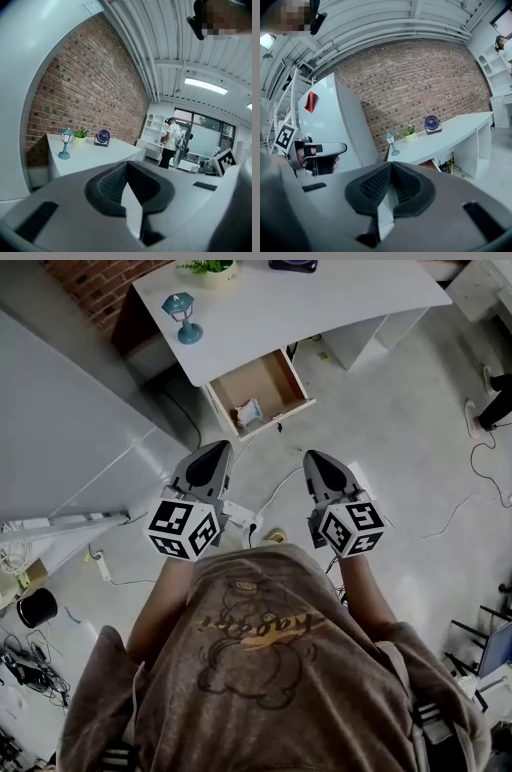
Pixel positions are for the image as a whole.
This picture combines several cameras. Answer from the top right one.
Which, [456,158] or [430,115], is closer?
[430,115]

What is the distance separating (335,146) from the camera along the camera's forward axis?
15.8cm

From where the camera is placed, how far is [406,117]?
98.8 cm

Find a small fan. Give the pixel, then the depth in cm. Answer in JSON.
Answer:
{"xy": [431, 123], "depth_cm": 66.1}

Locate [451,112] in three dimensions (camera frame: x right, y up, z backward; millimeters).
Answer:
(1031, 217, -916)

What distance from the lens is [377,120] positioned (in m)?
1.025

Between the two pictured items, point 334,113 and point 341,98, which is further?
point 341,98

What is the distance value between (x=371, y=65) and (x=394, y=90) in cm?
60.7

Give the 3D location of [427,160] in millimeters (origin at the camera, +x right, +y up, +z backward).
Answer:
(261, -222, -409)

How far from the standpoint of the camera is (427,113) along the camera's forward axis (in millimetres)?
957

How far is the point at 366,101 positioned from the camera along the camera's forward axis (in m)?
1.027

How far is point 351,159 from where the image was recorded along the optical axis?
43.1 centimetres

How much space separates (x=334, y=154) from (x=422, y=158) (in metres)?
0.450

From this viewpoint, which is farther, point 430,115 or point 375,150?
point 375,150

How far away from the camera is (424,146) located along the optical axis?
1.729ft

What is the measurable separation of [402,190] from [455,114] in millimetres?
1412

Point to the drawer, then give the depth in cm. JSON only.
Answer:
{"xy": [431, 165], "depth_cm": 50.1}

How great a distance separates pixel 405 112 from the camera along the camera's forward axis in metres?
0.985

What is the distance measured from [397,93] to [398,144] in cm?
70.0
